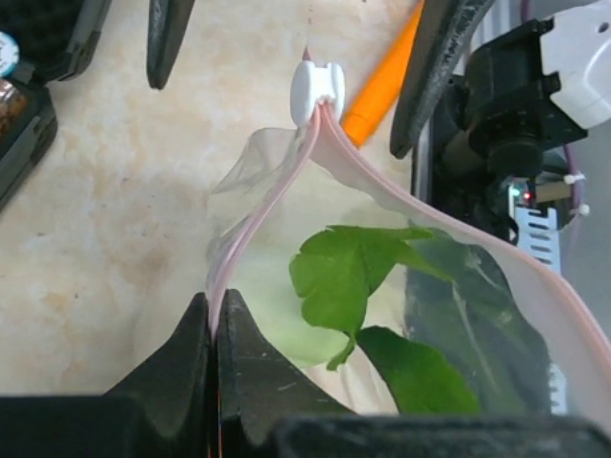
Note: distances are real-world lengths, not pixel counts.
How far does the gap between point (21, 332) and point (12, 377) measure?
0.03 metres

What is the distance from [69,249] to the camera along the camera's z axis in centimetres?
44.1

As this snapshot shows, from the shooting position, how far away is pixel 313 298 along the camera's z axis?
0.17 metres

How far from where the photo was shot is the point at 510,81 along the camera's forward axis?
1.376ft

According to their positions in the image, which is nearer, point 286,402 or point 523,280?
point 286,402

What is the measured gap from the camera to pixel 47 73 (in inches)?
16.95

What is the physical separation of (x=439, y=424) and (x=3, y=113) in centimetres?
44.9

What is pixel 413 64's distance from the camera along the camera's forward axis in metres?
0.17

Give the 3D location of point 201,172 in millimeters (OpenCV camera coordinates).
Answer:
(-91, -49, 492)

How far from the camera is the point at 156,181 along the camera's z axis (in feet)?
1.57

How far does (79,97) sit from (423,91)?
1.342ft

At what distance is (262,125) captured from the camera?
0.52m

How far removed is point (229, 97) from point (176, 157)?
0.08m

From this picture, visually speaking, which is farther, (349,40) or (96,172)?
(349,40)

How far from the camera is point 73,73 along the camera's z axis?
1.462ft

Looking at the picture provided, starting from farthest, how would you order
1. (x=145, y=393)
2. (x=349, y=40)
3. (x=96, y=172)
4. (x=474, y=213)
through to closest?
1. (x=349, y=40)
2. (x=474, y=213)
3. (x=96, y=172)
4. (x=145, y=393)

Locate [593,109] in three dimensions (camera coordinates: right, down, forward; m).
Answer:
(0.182, -0.077, 0.400)

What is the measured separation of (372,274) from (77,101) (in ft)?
1.35

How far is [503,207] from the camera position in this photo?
525 millimetres

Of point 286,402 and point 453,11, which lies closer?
point 286,402

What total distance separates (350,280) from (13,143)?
347mm

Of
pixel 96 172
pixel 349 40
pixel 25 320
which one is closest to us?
pixel 25 320

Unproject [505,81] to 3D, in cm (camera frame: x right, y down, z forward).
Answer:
(13.6, -10.2, 42.3)
